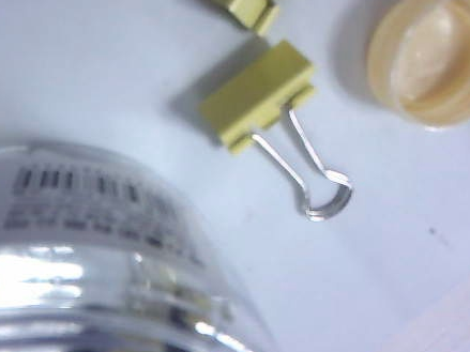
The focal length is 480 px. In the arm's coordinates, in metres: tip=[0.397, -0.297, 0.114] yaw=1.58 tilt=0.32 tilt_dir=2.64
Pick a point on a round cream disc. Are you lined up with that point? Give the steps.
Round cream disc: at (444, 57)
Going straight down, the gripper lands at: (130, 253)
Offset right in the image ≈ 0.076 m
Offset up in the image ≈ 0.051 m
Image right, in the arm's axes = (cos(yaw), sin(yaw)) = (cos(1.58), sin(1.58)) = (-0.009, 1.000)
Image up, in the arm's axes = (-sin(yaw), cos(yaw)) = (-1.000, -0.009)
Move = offset right · image right + offset up · image up = 0.076 · (-0.009, 1.000) + 0.051 · (-1.000, -0.009) = (-0.052, 0.076) m
New position = tip + move = (0.397, -0.297) + (-0.052, 0.076) = (0.345, -0.221) m
Length of the move = √((-0.052)² + 0.076²) = 0.092 m
Lined up (within 0.02 m)? 0.092 ≥ 0.02, so no
